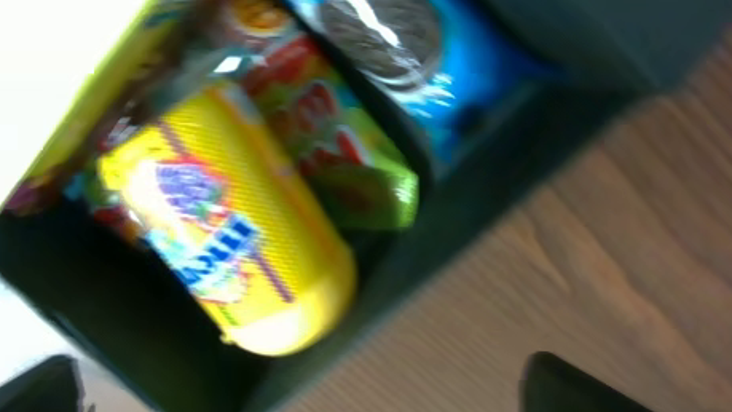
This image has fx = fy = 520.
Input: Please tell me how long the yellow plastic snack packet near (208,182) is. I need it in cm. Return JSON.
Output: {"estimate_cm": 9.0}
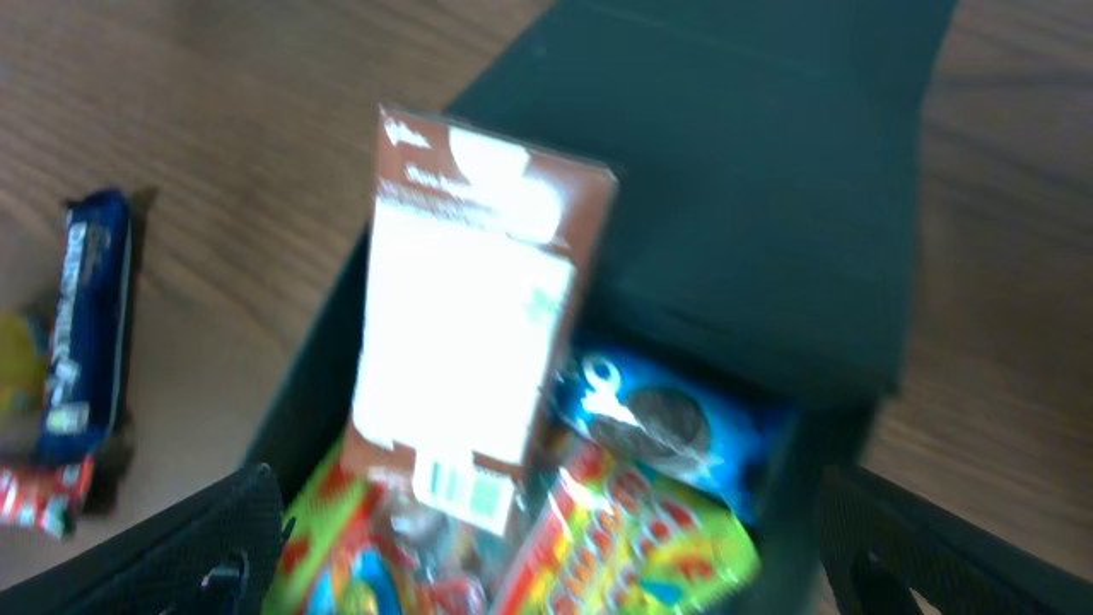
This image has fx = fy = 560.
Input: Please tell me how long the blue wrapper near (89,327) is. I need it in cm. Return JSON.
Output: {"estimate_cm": 14.6}
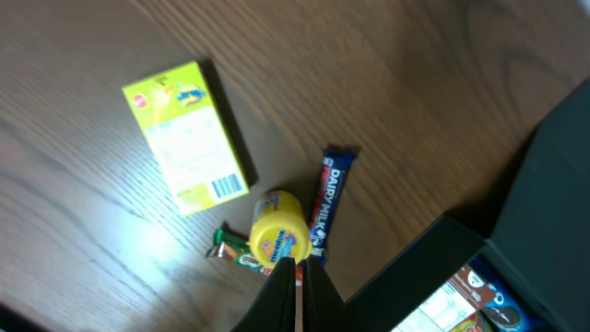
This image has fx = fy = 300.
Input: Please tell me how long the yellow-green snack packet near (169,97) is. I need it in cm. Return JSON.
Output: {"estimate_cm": 14.6}
